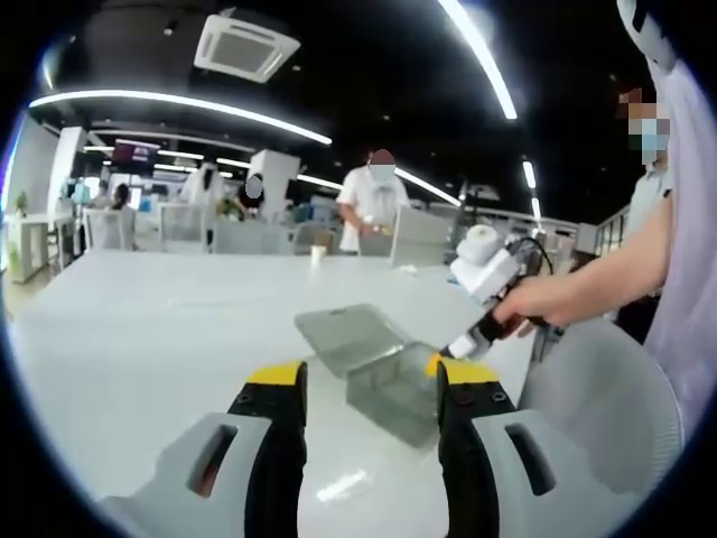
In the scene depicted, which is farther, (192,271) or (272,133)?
(272,133)

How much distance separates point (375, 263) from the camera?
4.745ft

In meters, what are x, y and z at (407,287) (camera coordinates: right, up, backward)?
(0.162, -0.113, -0.961)

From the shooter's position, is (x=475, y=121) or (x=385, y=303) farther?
(x=475, y=121)

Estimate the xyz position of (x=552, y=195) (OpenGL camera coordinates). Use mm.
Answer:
(4196, 1448, -4055)

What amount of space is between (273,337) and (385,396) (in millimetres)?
225

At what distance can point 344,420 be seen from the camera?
227mm

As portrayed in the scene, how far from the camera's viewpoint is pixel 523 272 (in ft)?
0.752

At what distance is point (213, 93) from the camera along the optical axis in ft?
7.541

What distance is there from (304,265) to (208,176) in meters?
1.736

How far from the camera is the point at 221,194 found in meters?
2.085

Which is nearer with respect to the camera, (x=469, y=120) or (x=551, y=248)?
(x=469, y=120)

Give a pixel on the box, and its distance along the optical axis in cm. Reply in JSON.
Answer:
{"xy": [387, 393], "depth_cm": 28.8}

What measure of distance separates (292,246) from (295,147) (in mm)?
3304

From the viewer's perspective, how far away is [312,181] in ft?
17.703

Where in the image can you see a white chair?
(605, 404)

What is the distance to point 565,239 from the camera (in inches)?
160.26

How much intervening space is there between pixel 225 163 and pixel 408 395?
21.052 feet

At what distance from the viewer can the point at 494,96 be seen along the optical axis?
208.4cm
